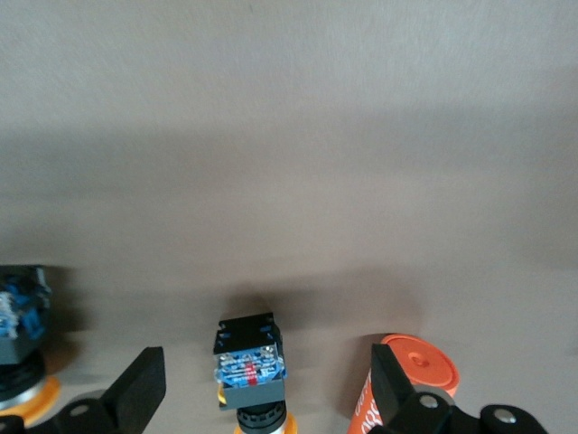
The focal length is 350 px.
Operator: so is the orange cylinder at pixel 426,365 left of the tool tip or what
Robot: No.
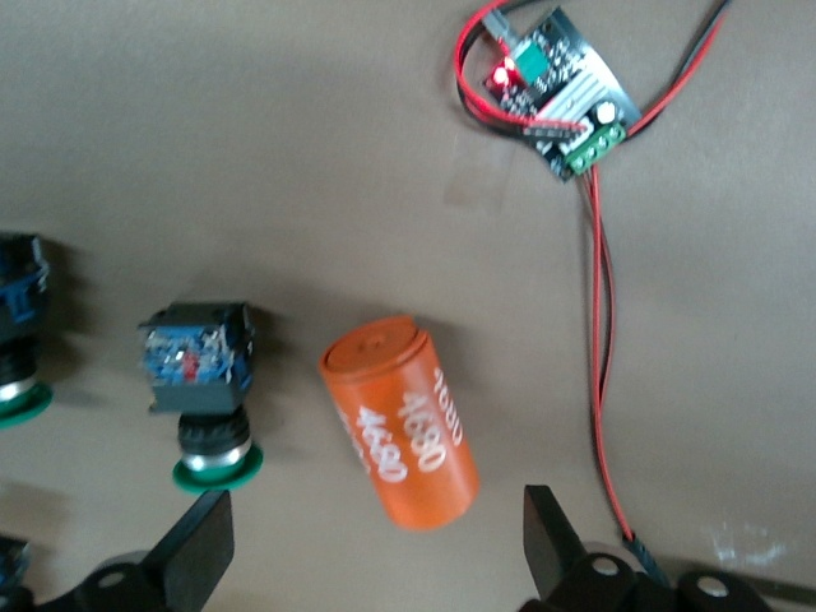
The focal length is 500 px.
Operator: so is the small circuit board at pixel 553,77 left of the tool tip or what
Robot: No.
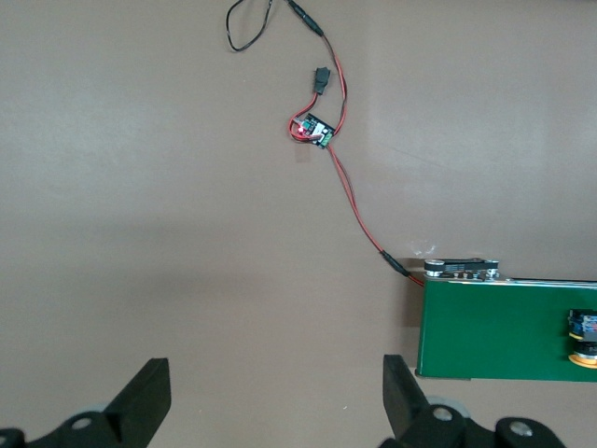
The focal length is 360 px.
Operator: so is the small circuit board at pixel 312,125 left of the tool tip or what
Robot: No.
